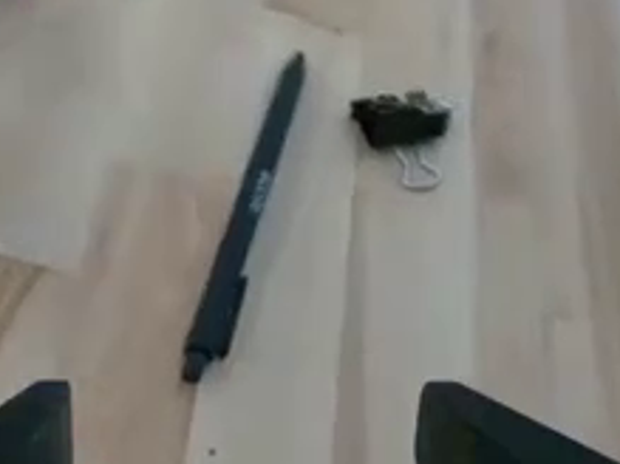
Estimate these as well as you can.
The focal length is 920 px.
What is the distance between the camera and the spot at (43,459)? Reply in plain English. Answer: The spot at (43,459) is at a depth of 84 mm.
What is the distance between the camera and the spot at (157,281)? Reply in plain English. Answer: The spot at (157,281) is at a depth of 291 mm.
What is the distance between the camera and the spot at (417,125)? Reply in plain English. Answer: The spot at (417,125) is at a depth of 358 mm.
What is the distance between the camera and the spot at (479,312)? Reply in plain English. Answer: The spot at (479,312) is at a depth of 331 mm.
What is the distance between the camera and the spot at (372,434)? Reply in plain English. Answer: The spot at (372,434) is at a depth of 291 mm.
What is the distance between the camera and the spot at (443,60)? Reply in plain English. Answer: The spot at (443,60) is at a depth of 392 mm.
